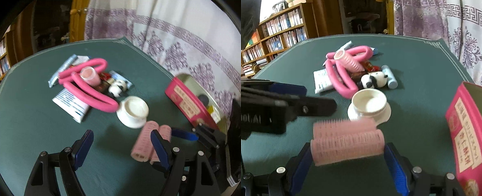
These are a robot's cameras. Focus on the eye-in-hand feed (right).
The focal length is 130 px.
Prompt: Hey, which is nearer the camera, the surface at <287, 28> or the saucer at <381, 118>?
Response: The saucer at <381, 118> is nearer the lens.

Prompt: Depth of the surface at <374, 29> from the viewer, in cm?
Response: 296.1 centimeters, roughly.

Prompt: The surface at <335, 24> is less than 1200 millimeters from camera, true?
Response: no

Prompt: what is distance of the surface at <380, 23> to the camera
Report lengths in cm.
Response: The depth is 286.8 centimeters.

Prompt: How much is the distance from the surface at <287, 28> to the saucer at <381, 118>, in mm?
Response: approx 1622 millimeters

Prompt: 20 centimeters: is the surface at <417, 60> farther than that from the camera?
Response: yes

